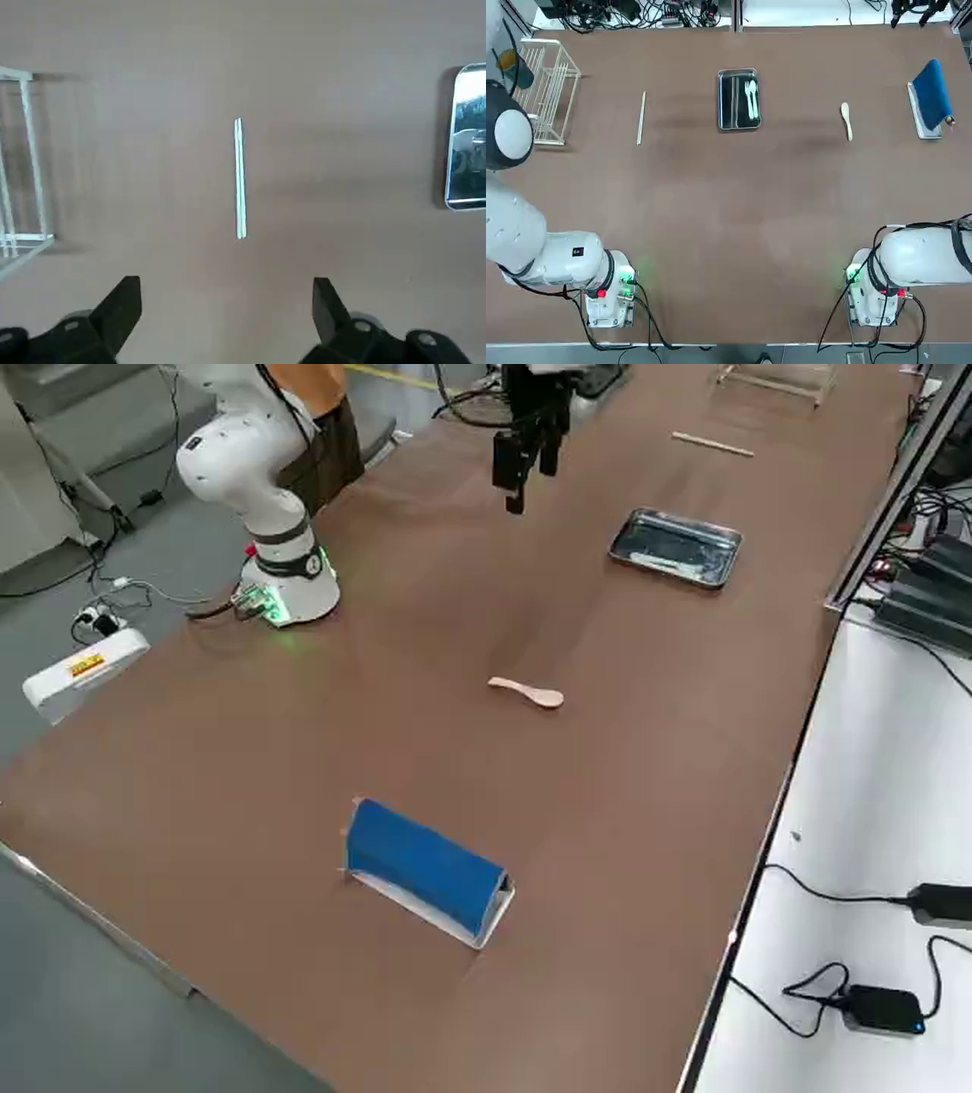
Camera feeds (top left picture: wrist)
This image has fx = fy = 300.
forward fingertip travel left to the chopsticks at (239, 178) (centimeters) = 40.3
